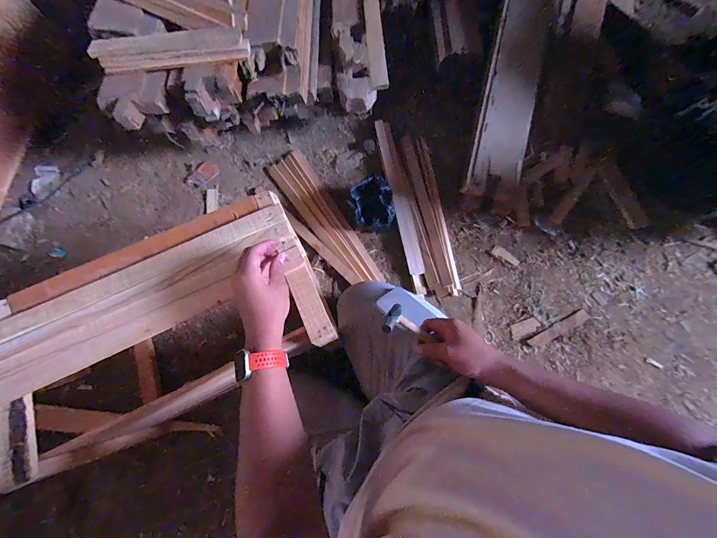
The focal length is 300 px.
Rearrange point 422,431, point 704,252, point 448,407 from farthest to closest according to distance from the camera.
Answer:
point 704,252
point 448,407
point 422,431

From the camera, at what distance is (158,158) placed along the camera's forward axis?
0.98m

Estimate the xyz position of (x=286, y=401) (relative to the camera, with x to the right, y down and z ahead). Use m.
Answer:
(-0.097, 0.179, 0.412)

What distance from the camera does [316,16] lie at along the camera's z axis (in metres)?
0.82

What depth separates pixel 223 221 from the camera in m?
0.56

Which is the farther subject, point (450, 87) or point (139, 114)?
point (450, 87)

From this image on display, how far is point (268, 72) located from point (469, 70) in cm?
54.7

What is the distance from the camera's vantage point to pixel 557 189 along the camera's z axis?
2.931 ft

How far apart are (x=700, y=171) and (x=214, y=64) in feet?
3.94

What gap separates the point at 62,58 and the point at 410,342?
1358 mm

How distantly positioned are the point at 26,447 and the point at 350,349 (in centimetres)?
51.7

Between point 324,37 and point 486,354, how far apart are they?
34.81 inches

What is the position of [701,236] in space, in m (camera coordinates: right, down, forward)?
(0.959, -0.092, 0.852)

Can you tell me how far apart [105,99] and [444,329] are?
2.506 ft

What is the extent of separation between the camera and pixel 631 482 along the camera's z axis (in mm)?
218

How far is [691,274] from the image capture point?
0.82 meters

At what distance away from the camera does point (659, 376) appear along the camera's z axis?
29.54 inches

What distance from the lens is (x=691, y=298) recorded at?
811mm

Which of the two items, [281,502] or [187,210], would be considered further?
[187,210]

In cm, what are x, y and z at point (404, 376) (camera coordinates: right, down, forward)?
(8.2, 19.0, 54.1)

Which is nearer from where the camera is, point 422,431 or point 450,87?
point 422,431

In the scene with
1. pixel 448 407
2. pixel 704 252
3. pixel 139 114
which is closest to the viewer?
pixel 448 407

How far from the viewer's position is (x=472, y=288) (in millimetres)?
836
